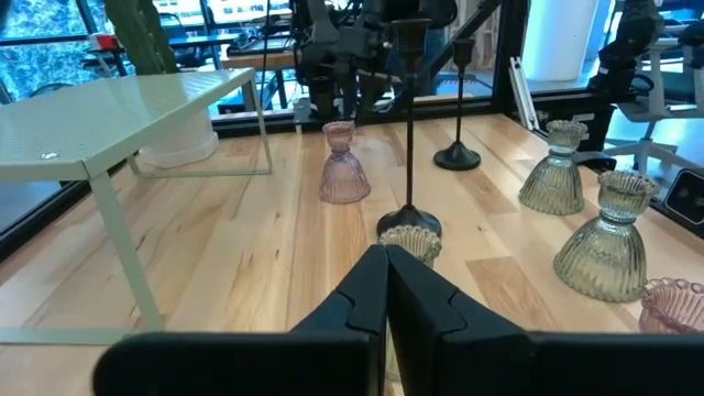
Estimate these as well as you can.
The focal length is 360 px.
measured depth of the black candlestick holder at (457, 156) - 53.2 cm
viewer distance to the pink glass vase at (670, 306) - 17.7 cm
